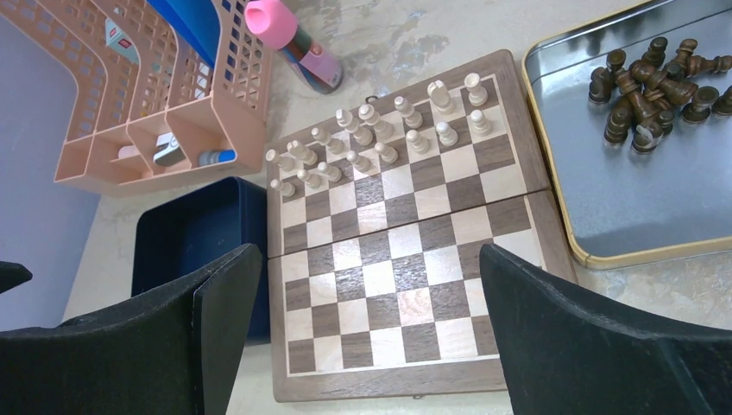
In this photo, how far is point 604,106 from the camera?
12.35 inches

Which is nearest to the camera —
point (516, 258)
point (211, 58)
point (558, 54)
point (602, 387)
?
point (602, 387)

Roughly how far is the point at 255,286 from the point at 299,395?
253 mm

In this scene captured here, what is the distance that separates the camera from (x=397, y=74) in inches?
16.70

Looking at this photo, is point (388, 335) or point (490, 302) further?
point (388, 335)

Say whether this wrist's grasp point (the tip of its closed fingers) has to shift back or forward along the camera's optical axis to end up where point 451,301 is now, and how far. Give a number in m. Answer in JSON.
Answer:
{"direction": "forward", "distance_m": 0.161}

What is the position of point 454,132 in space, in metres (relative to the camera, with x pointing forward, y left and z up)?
(0.339, -0.074, 0.073)

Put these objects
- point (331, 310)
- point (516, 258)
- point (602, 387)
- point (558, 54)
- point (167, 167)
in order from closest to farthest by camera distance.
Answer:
point (602, 387) → point (516, 258) → point (558, 54) → point (331, 310) → point (167, 167)

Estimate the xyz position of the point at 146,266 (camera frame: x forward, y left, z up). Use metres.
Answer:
(0.477, 0.291, -0.068)

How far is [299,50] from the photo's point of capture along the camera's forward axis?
39.5cm

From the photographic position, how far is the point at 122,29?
19.81 inches

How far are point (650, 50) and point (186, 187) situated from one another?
55.7 cm

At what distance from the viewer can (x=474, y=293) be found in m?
0.303

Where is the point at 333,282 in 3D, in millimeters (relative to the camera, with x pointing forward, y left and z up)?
(365, 38, -66)

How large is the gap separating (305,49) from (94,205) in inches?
20.54

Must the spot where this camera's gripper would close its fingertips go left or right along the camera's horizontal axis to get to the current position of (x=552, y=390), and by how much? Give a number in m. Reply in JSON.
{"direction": "right", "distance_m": 0.045}

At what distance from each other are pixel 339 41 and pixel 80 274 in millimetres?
566

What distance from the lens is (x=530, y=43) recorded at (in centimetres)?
36.0

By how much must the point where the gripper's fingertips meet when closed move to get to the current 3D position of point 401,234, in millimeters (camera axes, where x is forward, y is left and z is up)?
(195, -28, -4)

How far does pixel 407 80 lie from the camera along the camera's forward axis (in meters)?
0.416

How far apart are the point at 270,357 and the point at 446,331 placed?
0.208m

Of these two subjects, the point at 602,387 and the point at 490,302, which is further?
the point at 490,302

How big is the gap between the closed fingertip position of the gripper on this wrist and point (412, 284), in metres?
0.189

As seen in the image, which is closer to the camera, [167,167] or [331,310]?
[331,310]

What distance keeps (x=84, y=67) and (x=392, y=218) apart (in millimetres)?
590

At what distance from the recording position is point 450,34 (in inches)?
15.98

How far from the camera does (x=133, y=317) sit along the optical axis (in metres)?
0.076
